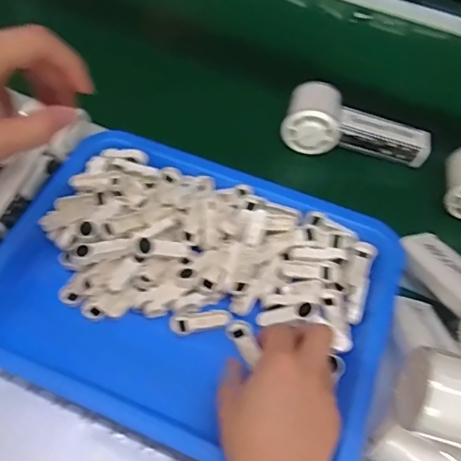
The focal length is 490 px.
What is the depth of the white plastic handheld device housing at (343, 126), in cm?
53.1
